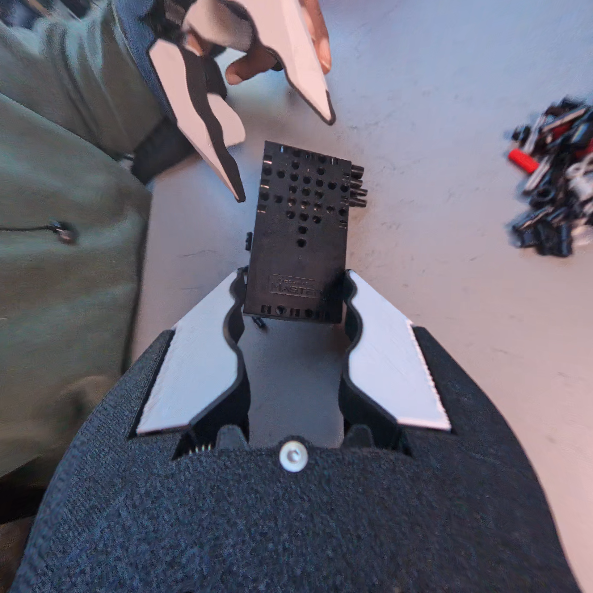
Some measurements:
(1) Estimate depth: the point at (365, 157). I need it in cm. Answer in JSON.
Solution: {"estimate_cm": 18.3}
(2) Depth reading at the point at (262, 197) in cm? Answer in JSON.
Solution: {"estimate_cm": 14.5}
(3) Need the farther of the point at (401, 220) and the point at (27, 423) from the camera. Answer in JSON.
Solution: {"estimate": "point at (27, 423)"}
